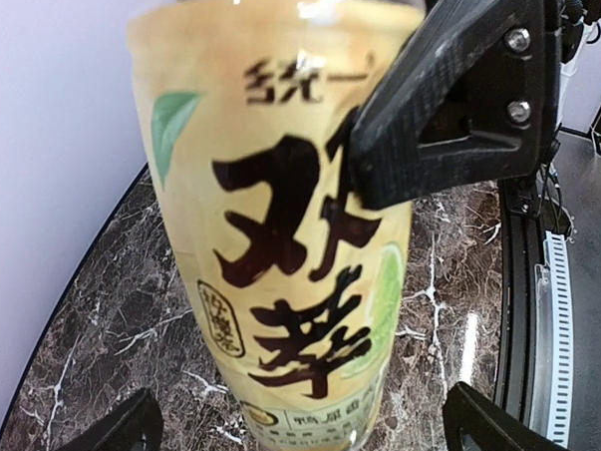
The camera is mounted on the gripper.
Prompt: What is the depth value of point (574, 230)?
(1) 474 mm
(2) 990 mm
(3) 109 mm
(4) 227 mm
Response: 1

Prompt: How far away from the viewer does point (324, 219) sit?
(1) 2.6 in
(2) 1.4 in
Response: 1

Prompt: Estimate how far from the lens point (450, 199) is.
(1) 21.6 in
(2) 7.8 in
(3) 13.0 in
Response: 1

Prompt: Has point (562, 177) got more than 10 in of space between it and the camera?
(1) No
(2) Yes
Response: 2

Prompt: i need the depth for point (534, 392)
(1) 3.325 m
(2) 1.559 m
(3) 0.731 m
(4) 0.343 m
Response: 4

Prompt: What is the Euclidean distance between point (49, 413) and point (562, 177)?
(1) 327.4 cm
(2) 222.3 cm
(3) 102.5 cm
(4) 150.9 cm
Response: 3

